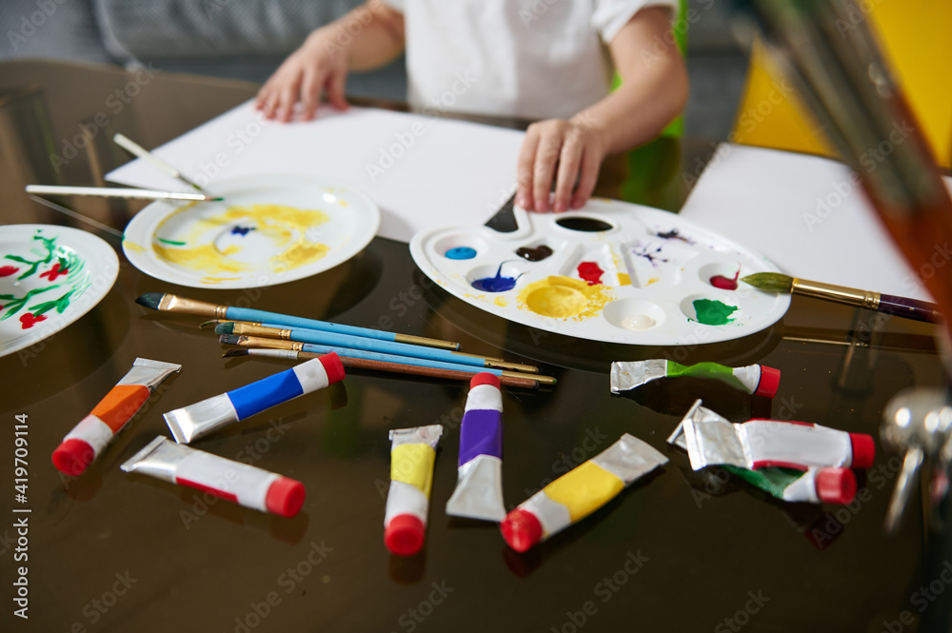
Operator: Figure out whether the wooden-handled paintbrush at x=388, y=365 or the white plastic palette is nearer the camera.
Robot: the wooden-handled paintbrush
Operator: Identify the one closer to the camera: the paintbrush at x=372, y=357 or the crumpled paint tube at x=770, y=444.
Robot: the crumpled paint tube
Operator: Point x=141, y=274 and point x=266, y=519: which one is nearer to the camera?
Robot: point x=266, y=519
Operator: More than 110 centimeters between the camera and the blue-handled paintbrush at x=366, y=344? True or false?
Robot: false
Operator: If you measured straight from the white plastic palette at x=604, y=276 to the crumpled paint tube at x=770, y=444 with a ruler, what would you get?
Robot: approx. 16 centimeters
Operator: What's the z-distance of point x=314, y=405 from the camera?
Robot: approx. 43 centimeters
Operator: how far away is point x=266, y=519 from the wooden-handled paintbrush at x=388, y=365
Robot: approx. 10 centimeters
